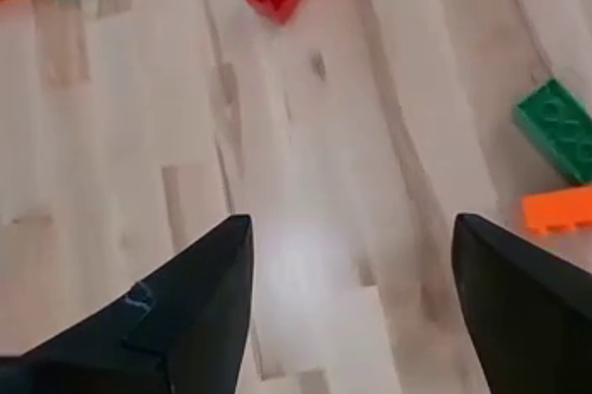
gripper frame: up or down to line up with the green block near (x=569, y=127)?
It's down.
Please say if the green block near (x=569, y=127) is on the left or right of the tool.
My answer: right.
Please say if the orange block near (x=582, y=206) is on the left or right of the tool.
My answer: right.
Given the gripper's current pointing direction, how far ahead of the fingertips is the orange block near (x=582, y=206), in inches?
7.3 in or so.
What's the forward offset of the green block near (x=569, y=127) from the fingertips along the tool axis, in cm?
About 22.0 cm, forward only.
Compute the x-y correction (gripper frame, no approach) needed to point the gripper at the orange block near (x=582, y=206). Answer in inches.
It's 5.6 in right and 3.3 in down.
